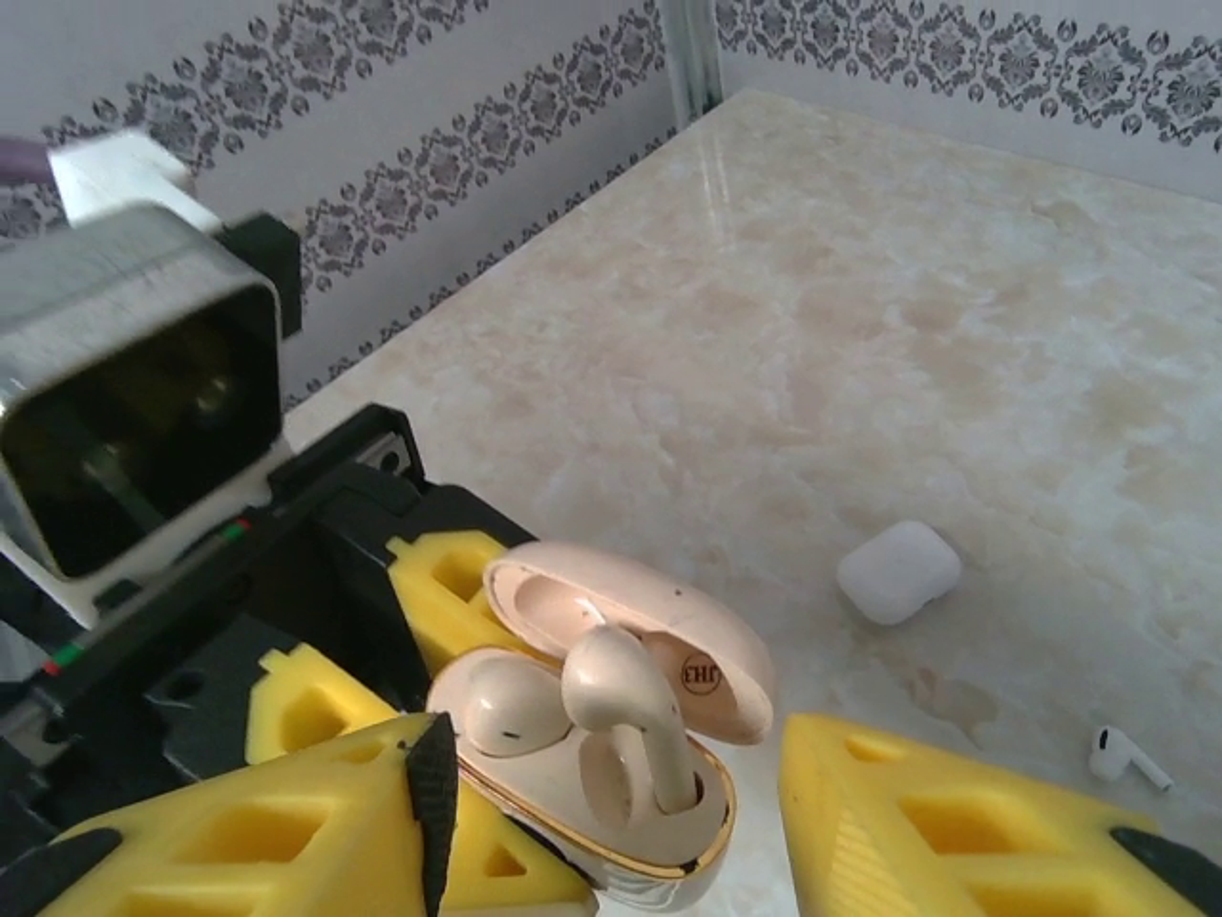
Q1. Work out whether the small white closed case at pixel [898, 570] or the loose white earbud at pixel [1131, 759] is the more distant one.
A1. small white closed case

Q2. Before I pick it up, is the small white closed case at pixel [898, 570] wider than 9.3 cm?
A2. no

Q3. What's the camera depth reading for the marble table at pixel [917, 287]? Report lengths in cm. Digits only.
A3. 54.3

